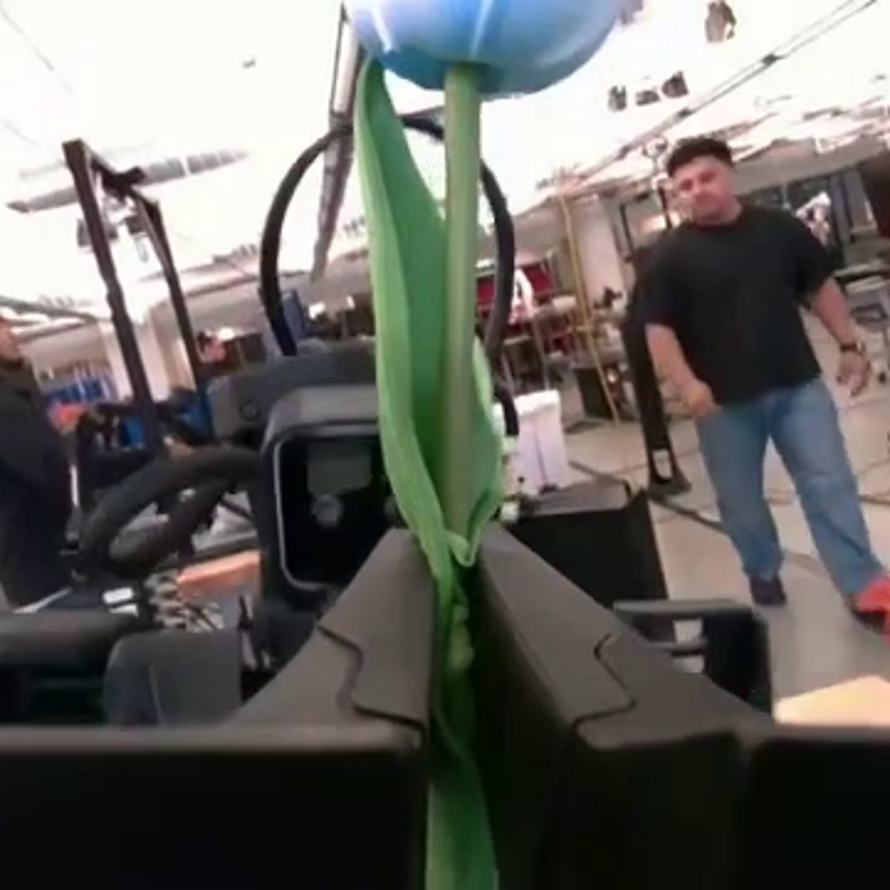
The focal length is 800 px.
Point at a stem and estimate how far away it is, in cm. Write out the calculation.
Location: (463, 97)
Opposite edges: (454, 530), (466, 65)
Size in pixels = √((466 - 454)² + (530 - 65)²) = 465 px
Real size ≈ 5.7 cm
Depth = focal length · real size / size in pixels = 800 · 5.7 / 465 = 9.8 cm
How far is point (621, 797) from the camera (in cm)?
5.3
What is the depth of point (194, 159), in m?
4.72
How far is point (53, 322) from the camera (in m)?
4.85
